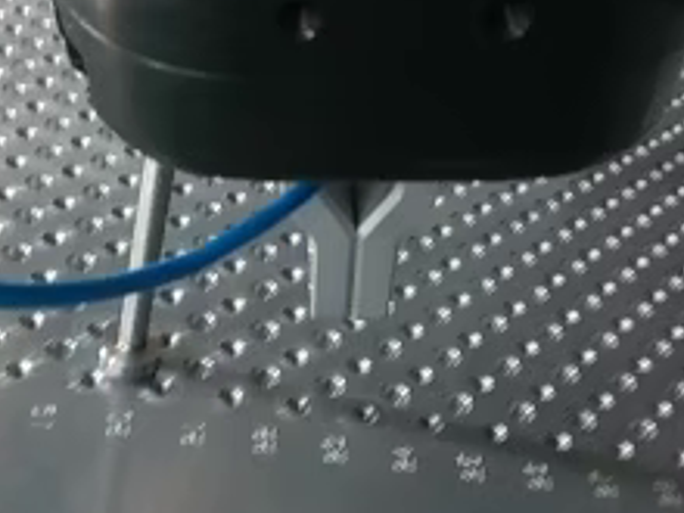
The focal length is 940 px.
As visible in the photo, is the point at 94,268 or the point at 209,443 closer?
the point at 209,443

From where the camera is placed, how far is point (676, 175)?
17.57 inches

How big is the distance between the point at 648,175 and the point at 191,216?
0.726ft

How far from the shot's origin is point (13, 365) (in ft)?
0.85

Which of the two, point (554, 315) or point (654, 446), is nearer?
point (654, 446)

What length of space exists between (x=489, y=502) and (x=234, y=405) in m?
0.07

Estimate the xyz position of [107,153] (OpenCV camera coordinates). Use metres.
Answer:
(-0.088, -0.038, 0.348)

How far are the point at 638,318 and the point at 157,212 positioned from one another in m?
0.19

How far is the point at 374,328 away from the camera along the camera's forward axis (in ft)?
1.01

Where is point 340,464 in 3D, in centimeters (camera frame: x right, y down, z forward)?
(0.0, 5.7, 26.0)

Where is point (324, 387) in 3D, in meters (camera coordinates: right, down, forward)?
(-0.005, 0.039, 0.282)

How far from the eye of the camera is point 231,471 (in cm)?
24.8

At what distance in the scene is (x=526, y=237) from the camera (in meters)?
0.37

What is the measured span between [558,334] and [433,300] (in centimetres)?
4.5

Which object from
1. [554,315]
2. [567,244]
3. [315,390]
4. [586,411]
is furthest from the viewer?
[567,244]

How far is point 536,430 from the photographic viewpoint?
11.43 inches

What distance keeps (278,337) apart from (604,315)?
0.409ft

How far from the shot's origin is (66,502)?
0.23 m

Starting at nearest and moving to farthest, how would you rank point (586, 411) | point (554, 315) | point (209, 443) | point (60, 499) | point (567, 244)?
point (60, 499)
point (209, 443)
point (586, 411)
point (554, 315)
point (567, 244)

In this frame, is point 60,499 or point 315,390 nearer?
point 60,499

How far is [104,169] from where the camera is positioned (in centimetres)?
34.1

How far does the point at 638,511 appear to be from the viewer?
0.28 meters

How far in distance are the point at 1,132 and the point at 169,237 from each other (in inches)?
3.20
